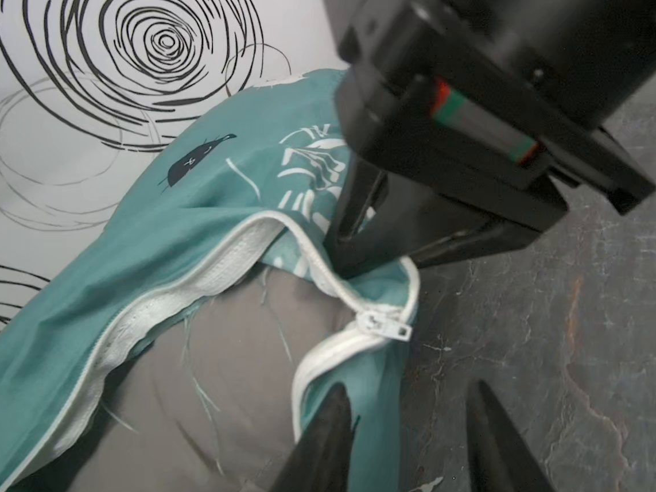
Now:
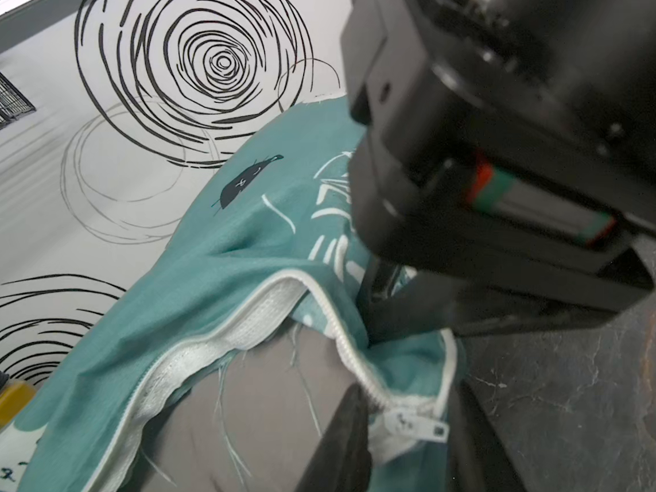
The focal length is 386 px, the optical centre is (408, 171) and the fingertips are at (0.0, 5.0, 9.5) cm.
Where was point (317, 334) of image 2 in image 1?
[286, 274]
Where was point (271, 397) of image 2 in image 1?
[241, 334]
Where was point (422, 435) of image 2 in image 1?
[389, 334]
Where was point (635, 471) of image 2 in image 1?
[559, 409]
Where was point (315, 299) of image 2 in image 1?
[291, 234]
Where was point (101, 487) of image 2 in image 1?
[62, 434]
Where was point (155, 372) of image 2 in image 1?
[119, 322]
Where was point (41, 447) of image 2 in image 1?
out of view
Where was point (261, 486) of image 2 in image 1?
[229, 420]
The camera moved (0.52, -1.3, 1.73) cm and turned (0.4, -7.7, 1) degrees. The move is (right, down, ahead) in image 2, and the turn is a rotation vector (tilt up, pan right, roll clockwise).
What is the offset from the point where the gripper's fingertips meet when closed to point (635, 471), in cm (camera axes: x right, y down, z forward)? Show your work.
Match in image 1: (559, 409)
Lens distortion: small
Corrected for the turn = (559, 409) rotated by (-0.4, 7.7, -1) degrees = (628, 425)
Shift in y = 425 - 471 = -46 px
Pixels from centre = 425 - 171 = 254 px
Depth = (focal length · move down - pixels from centre · move ahead) / shift = (386 · (-1.3) - 254 · 1.73) / (-46) = (-501.8 - 439.42) / (-46) = -941.22 / (-46) = 20.5 cm
Right of the camera ≈ 12.1 cm
Down from the camera ≈ 14.9 cm
Offset = (right, down, depth) - fingertips = (12.1, 14.9, 20.5) - (0.0, 5.0, 9.5) = (12.1, 9.9, 11.0) cm
Would closing now pinch that exact spot? no
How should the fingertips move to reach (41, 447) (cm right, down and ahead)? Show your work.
Match in image 1: out of view, so can't triangulate
Estimated depth ≈ 14.8 cm
Right of the camera ≈ -14.1 cm
Down from the camera ≈ 10.0 cm
Offset = (right, down, depth) - fingertips = (-14.1, 10.0, 14.8) - (0.0, 5.0, 9.5) = (-14.1, 5.0, 5.3) cm
Would closing now pinch that exact spot? no
